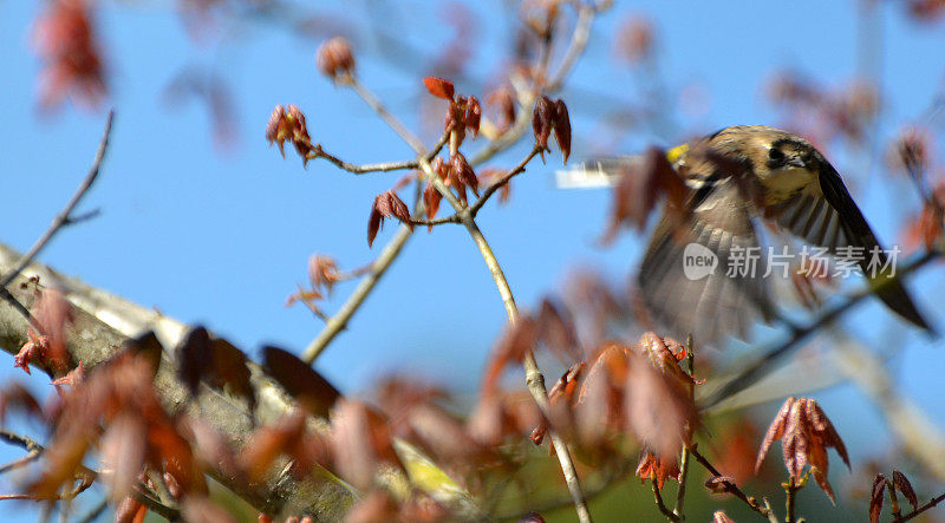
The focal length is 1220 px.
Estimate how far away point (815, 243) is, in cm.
59.8
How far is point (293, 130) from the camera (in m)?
0.429
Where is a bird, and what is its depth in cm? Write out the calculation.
Location: (732, 221)
Endpoints: (559, 178), (867, 224)
Apparent size = sqrt((867 - 559)^2 + (224 - 178)^2) = 311 px
Real size ≈ 12.7 cm
Depth = focal length * real size / apparent size = 1220 * 12.7 / 311 = 49.8 cm
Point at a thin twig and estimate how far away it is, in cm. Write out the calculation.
Location: (808, 331)
Endpoints: (699, 406), (936, 250)
Apparent size = sqrt((936 - 699)^2 + (406 - 250)^2) = 284 px
Real size ≈ 9.2 cm
Depth = focal length * real size / apparent size = 1220 * 9.2 / 284 = 39.5 cm
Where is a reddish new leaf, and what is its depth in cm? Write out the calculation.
Location: (805, 440)
Endpoints: (784, 401), (833, 499)
Apparent size = sqrt((833 - 784)^2 + (499 - 401)^2) = 110 px
Real size ≈ 3.6 cm
Depth = focal length * real size / apparent size = 1220 * 3.6 / 110 = 39.9 cm
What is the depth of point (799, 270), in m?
0.597
